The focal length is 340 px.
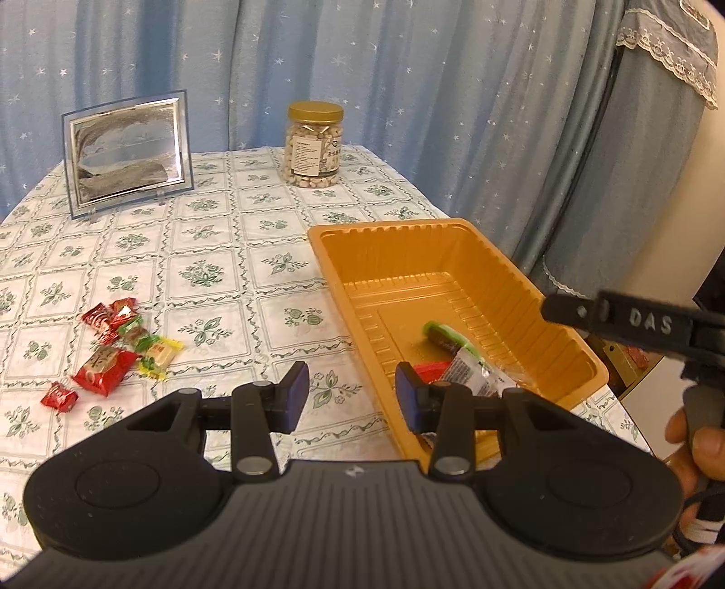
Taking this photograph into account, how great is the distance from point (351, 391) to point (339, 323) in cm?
7.9

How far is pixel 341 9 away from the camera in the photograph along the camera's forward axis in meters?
0.576

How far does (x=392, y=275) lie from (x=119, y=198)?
0.433m

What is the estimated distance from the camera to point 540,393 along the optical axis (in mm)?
293

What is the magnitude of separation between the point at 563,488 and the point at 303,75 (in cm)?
85.9

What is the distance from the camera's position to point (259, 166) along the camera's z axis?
2.023 ft

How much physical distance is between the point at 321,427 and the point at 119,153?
490 mm

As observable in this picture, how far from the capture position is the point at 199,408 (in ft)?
0.275

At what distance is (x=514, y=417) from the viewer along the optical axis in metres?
0.077

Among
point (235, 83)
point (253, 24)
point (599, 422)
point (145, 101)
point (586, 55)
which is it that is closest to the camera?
point (599, 422)

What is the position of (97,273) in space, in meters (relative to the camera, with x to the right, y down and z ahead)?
(-0.311, -0.015, 0.327)

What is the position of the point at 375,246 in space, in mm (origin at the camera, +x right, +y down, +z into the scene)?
(25, -45, 377)

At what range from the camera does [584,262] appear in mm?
1061

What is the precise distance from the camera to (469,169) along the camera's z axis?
1059 millimetres

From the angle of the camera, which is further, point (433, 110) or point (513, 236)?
point (513, 236)

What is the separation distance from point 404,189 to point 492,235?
2.776 feet

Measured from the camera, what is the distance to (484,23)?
64.4 centimetres

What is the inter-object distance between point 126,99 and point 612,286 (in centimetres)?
159.8

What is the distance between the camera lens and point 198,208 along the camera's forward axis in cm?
46.7

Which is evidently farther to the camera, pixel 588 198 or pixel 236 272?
pixel 588 198

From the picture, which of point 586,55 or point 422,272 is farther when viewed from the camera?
point 586,55

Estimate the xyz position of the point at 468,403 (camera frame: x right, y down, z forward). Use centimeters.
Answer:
(3.2, 3.3, 8.8)

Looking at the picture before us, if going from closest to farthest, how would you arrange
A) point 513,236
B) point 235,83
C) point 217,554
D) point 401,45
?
1. point 217,554
2. point 235,83
3. point 401,45
4. point 513,236
